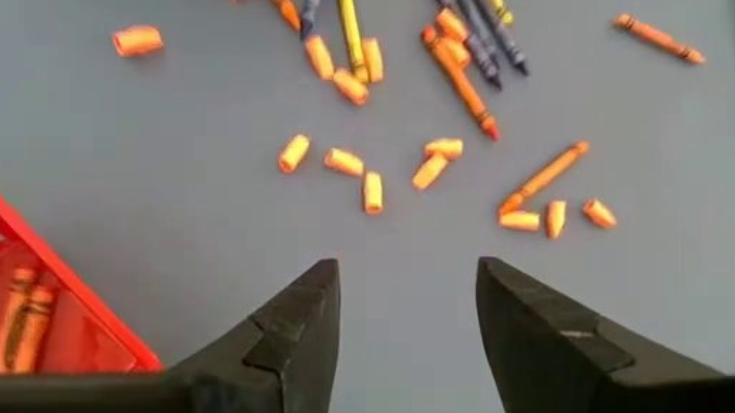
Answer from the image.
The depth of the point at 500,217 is 12.3 in.
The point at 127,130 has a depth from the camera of 10.1 in.
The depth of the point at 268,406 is 2.1 in.
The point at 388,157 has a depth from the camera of 11.8 in.
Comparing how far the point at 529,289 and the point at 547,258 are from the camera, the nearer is the point at 529,289.
